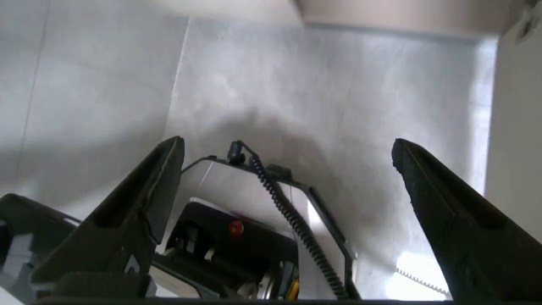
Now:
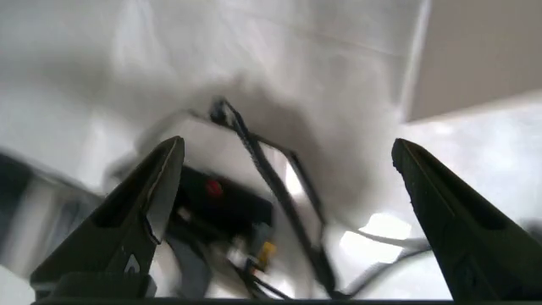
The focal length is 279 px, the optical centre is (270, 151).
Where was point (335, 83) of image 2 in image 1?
[383, 205]
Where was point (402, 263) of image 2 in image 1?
out of view
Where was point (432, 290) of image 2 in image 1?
out of view
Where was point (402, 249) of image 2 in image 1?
out of view
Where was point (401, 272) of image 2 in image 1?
out of view
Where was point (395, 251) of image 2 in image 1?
out of view
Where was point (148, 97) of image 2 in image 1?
hidden
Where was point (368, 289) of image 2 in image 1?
out of view
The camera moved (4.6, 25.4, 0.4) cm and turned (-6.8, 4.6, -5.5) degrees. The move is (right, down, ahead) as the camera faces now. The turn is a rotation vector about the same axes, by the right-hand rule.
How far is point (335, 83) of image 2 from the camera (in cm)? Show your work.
Same point in image 1: (383, 205)
Lens distortion: small
Without the rotation = (383, 205) rotated by (6.8, -4.6, 5.5) degrees = (352, 179)
Disparity in y = 179 - 83 = 96 px
Pixels from centre = 179 - 151 = 28 px
Depth = (focal length * move down - pixels from centre * move ahead) / disparity = (279 * 25.4 - 28 * 0.4) / 96 = (7086.6 - 11.2) / 96 = 7075.4 / 96 = 73.7 cm
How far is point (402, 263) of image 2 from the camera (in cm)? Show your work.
Same point in image 1: out of view, so can't triangulate
Depth ~ 70.4 cm
